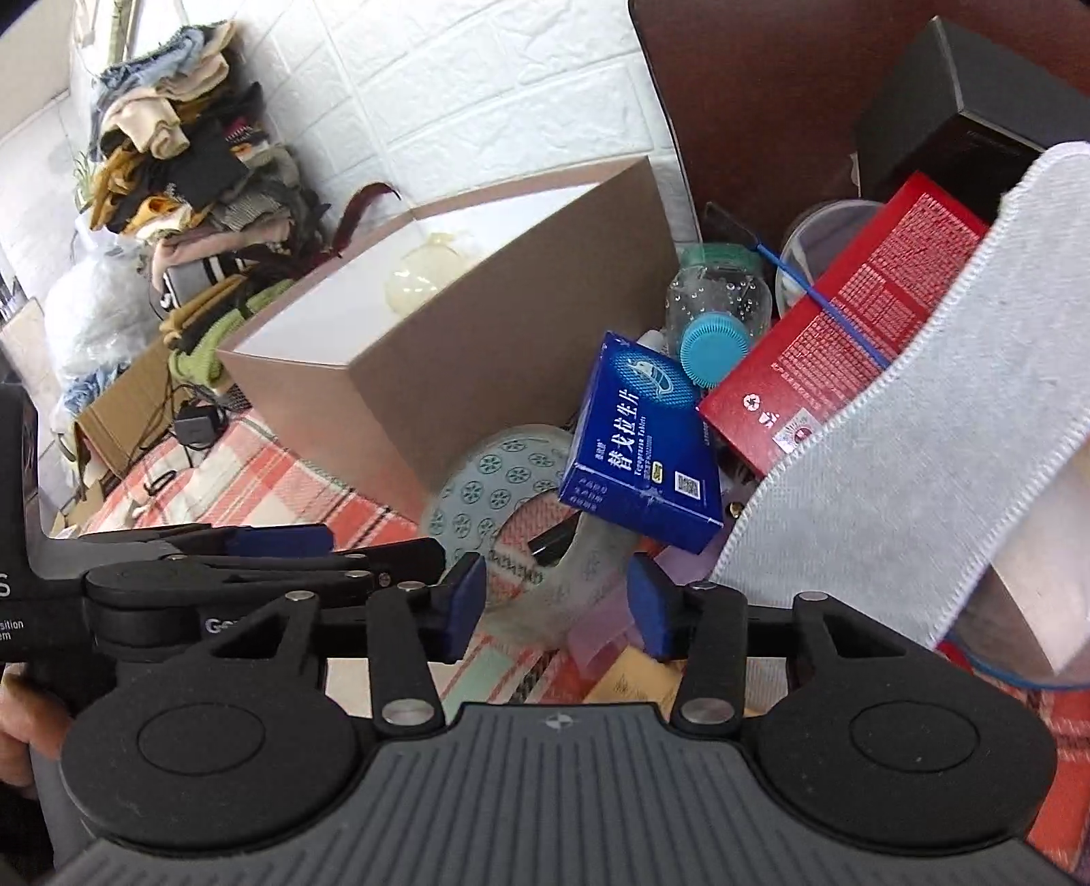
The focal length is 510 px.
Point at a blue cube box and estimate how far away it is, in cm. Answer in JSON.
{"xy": [641, 469], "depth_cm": 17.2}
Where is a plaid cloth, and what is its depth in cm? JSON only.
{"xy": [247, 481], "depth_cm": 42.8}
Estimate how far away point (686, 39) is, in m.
0.23
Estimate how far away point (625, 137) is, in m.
0.32
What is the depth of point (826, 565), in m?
0.13
